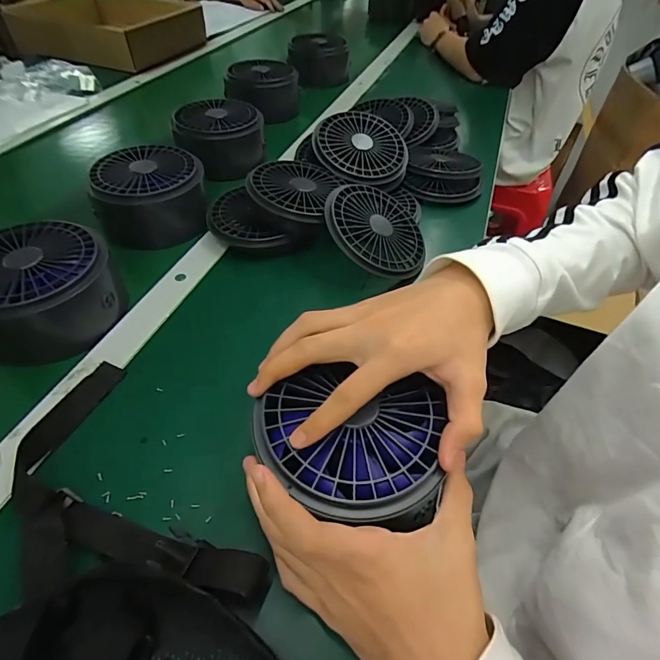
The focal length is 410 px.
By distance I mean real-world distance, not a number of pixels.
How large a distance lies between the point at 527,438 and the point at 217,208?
0.438 meters

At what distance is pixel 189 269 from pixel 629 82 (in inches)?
58.40

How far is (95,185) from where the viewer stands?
44.9 cm

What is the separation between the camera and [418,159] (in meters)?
0.605

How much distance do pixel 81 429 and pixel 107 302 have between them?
4.95 inches

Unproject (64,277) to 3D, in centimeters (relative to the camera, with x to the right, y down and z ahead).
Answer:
(-23.2, -4.6, 35.9)

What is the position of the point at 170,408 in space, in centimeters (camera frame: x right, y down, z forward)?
(-13.8, 6.8, 35.7)

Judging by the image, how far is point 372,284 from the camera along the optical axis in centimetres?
47.0

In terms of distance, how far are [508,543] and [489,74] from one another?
3.011ft

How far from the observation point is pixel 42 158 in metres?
0.680

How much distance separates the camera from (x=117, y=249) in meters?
0.480

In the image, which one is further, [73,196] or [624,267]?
[73,196]

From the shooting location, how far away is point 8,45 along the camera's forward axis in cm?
75.7

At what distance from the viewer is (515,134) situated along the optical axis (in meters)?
1.038

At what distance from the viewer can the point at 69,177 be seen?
72.4 cm

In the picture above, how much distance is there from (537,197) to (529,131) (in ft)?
0.659

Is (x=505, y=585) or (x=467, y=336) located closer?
(x=467, y=336)

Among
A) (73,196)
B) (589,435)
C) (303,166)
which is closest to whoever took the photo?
(589,435)

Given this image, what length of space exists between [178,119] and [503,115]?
25.83 inches

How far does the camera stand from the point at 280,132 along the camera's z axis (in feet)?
2.428

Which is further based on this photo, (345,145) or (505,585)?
(345,145)

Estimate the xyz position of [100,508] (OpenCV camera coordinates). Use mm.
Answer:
(-164, 128, 295)

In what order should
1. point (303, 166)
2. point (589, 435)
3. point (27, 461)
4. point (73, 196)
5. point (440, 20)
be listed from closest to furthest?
point (27, 461), point (589, 435), point (303, 166), point (73, 196), point (440, 20)
